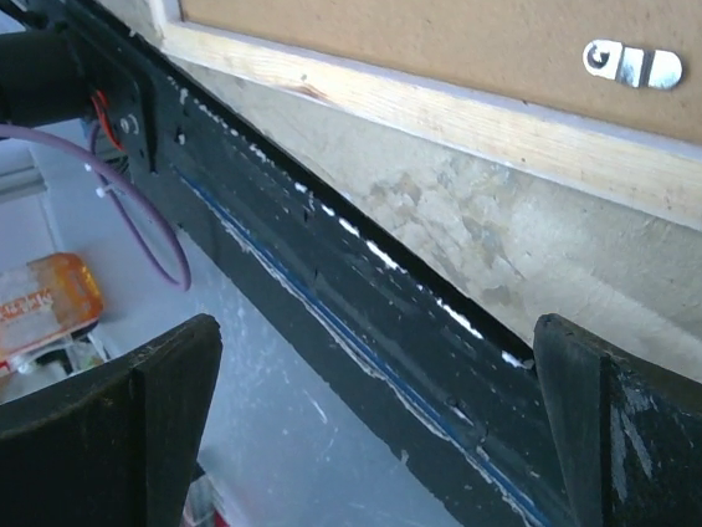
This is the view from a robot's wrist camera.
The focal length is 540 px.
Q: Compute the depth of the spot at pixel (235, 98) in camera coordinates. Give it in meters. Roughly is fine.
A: 0.28
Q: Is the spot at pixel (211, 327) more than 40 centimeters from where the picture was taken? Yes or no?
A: no
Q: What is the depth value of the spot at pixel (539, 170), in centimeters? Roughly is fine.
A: 15
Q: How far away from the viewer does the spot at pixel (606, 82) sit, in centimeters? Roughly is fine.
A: 13
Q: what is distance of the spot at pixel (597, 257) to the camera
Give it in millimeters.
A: 156
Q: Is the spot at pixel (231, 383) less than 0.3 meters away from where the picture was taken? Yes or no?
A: no
